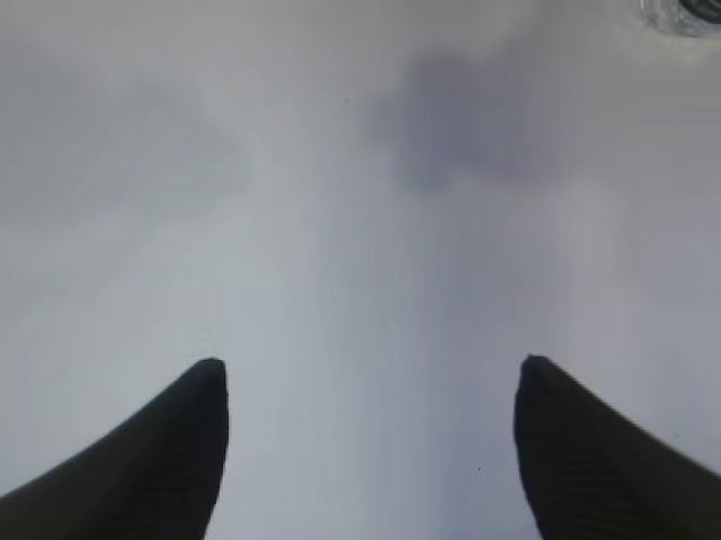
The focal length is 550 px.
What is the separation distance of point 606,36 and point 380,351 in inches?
7.49

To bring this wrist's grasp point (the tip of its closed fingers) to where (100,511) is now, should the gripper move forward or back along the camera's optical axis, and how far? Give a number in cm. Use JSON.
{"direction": "back", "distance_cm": 5.3}

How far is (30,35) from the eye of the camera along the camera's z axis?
10.02 inches

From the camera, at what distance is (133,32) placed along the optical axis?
25.7cm

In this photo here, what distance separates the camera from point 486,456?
0.936 feet

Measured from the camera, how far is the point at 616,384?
0.942 ft

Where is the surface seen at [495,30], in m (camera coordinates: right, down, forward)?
(0.065, -0.106, 0.269)

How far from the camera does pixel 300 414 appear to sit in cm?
27.7

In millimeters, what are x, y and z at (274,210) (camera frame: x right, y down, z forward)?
(-42, -20, 268)

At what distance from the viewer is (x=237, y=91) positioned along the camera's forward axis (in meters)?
0.263

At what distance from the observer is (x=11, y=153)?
10.15 inches

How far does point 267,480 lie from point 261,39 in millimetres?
215

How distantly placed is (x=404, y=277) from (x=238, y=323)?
85mm

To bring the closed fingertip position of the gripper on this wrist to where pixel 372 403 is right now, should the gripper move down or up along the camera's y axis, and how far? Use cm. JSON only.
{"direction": "down", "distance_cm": 4.5}

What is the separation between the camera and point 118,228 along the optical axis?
264mm

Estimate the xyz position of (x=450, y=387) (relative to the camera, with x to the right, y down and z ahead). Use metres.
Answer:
(0.045, 0.069, 0.281)

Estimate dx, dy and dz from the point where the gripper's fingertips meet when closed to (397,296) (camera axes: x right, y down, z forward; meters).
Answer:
(0.016, -0.009, 0.155)

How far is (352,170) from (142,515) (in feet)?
0.679

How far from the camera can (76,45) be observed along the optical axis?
25.6 centimetres

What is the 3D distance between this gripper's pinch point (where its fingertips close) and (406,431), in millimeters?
173

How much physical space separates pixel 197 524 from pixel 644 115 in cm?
27.1

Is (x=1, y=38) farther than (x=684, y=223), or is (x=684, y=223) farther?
(x=684, y=223)

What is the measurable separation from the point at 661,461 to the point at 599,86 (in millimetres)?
237
